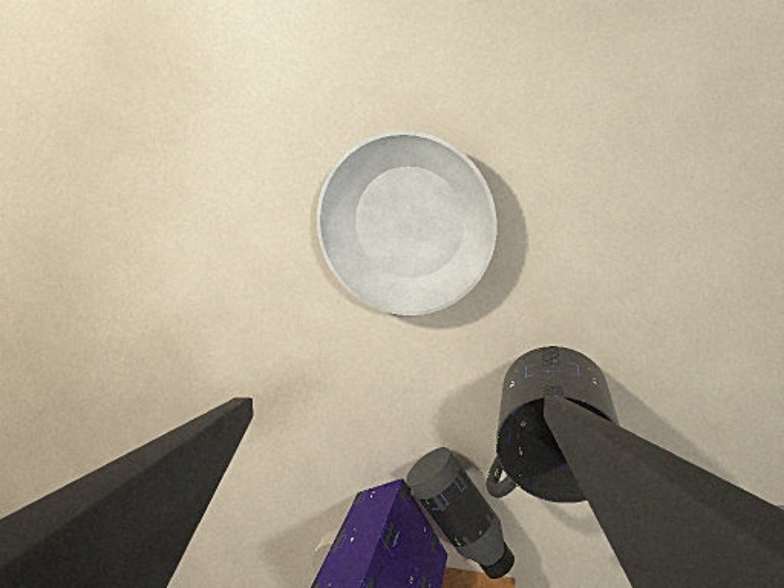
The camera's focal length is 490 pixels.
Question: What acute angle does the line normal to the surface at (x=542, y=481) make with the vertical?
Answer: 90°.

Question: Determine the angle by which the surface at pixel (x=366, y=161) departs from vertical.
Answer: 51°.

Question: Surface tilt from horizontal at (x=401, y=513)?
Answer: 90°.

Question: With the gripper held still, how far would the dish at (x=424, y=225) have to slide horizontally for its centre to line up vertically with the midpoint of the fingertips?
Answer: 5.8 centimetres.

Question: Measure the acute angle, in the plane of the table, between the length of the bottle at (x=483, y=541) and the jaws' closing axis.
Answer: 54°.

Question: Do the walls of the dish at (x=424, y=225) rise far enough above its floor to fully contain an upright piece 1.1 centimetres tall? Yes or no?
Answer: Yes.

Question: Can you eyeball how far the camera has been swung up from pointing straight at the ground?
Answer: 23°.

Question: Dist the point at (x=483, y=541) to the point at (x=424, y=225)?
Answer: 26.6 centimetres.

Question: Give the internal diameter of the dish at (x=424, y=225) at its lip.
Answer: 13.5 centimetres.

